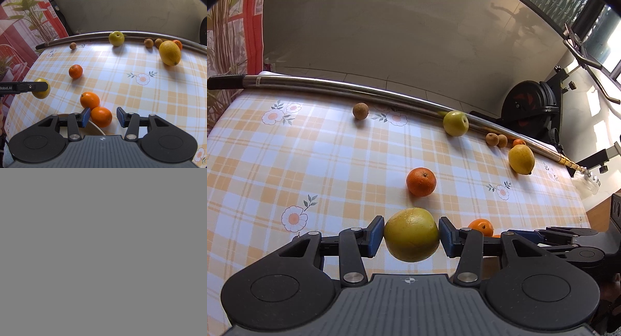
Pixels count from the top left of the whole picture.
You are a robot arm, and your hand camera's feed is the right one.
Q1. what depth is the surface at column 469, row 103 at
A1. 147 cm

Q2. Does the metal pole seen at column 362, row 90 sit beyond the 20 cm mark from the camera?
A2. Yes

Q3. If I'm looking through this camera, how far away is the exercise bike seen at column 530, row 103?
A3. 105 cm

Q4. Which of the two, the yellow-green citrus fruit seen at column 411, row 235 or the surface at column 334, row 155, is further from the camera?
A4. The surface at column 334, row 155

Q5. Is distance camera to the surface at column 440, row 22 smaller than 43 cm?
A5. No

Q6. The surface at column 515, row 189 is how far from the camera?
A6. 33 cm

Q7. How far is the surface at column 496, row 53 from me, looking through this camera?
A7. 107 cm

